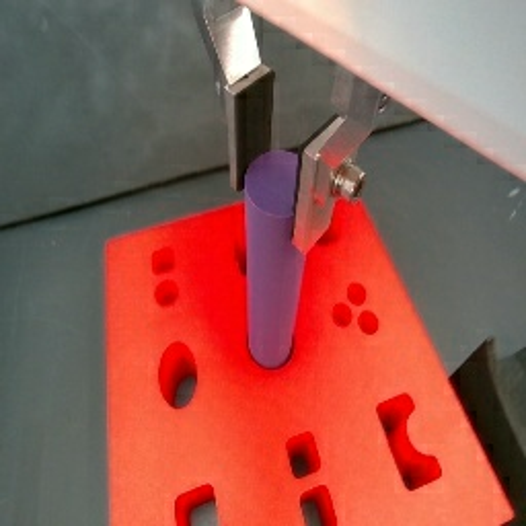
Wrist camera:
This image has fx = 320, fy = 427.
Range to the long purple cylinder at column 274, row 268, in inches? 6.2 in
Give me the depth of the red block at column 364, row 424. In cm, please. 21.1 cm
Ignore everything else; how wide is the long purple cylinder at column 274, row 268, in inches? 1.1 in
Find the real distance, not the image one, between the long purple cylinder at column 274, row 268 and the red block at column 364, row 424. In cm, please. 11.2 cm
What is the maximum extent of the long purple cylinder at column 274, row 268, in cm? 11.9 cm
